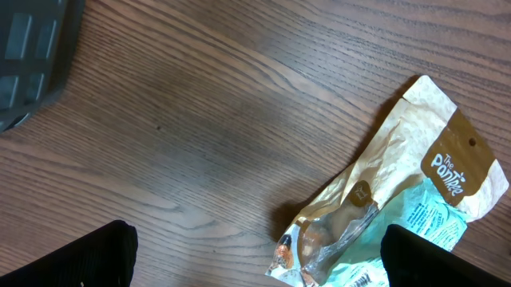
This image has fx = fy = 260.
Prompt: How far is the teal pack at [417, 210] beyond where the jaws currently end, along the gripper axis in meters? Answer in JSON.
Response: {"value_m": 0.085}

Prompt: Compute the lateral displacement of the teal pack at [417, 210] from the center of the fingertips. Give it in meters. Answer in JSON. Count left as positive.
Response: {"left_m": -0.126}

